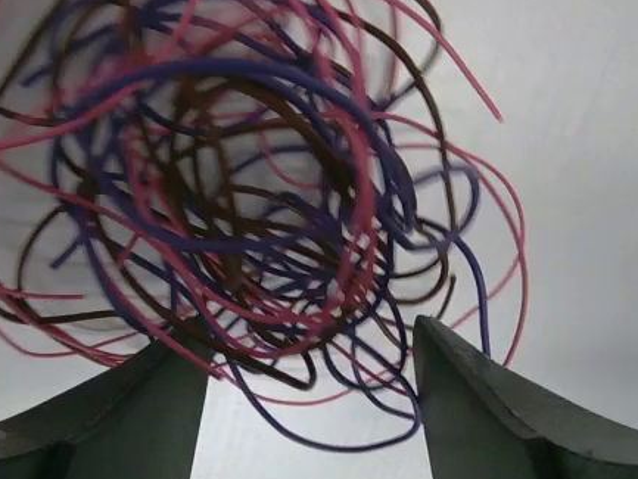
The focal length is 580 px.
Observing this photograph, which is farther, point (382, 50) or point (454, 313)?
point (454, 313)

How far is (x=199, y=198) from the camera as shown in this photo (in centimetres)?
14.7

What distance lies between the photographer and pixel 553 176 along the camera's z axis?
18.9 centimetres

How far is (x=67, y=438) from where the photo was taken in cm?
7.1

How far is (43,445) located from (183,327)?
0.064 m

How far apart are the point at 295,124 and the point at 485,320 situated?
107 millimetres

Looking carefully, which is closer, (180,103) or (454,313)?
(180,103)

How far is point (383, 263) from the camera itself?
17.2 centimetres

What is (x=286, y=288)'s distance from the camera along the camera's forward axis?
0.157m

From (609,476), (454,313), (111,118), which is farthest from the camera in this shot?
(454,313)

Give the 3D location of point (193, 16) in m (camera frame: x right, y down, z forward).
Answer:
(-0.031, -0.053, 0.137)

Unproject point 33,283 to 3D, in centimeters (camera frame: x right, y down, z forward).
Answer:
(-7.8, 1.2, 15.2)

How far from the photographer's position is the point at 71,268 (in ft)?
0.503

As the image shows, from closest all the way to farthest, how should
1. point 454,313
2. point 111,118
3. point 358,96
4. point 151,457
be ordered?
point 151,457
point 111,118
point 358,96
point 454,313

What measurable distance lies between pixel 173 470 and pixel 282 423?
94mm

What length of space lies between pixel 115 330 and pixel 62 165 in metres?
0.051

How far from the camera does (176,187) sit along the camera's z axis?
143 millimetres

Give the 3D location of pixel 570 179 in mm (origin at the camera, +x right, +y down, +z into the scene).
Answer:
(82, -20, 191)

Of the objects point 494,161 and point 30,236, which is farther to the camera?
point 494,161

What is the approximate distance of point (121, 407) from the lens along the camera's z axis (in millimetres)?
84

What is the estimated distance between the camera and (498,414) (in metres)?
0.081

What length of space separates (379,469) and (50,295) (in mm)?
142

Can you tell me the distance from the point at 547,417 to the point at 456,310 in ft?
0.397
